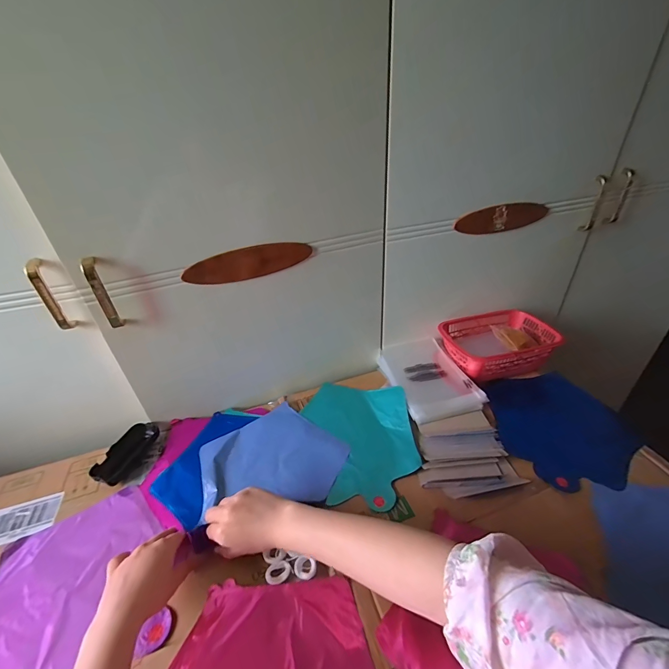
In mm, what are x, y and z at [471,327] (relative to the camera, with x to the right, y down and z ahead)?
(311, -16, 785)

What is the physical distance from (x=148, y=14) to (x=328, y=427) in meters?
0.746

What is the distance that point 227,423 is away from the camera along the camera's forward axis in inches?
25.04

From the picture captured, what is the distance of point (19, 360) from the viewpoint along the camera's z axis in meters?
0.756

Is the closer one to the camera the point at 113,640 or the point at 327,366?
the point at 113,640

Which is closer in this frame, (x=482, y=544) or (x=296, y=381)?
(x=482, y=544)

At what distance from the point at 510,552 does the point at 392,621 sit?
185 millimetres

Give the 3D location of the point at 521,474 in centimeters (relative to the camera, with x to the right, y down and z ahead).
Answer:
(28.4, 21.3, 52.8)

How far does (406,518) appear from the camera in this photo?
0.478 m

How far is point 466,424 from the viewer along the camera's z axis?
0.607 meters

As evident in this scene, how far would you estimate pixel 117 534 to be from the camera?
48.3cm

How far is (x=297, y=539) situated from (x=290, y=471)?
16.0 centimetres

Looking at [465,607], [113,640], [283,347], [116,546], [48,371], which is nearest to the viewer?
[465,607]

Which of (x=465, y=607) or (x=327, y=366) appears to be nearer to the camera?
(x=465, y=607)

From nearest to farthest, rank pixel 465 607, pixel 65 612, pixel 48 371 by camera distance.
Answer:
1. pixel 465 607
2. pixel 65 612
3. pixel 48 371

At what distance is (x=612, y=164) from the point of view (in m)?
0.675

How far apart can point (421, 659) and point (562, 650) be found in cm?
20.3

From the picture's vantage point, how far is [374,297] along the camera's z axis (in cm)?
68.4

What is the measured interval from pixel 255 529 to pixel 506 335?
59.7 centimetres

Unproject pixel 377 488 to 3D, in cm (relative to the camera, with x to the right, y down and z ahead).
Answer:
(6.3, 22.8, 51.4)

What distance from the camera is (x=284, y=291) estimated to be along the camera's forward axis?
69.4 cm

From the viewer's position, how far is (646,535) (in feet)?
1.491

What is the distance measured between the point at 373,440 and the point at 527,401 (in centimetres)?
33.2
